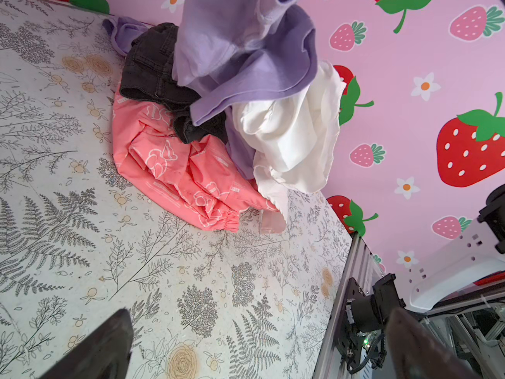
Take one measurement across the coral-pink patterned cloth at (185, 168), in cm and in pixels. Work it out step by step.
Real size: about 11.8 cm
Endpoints: (163, 208), (205, 136)
Apparent size = sqrt((205 - 163)^2 + (208 - 136)^2) = 83 px
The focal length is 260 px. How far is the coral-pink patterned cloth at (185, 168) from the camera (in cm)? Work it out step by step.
Depth = focal length * real size / apparent size = 260 * 11.8 / 83 = 37.0 cm
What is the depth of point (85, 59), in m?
0.405
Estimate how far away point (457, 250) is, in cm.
41.7
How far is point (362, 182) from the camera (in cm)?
78.4
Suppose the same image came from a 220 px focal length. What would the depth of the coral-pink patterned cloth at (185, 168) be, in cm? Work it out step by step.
Depth = focal length * real size / apparent size = 220 * 11.8 / 83 = 31.3 cm
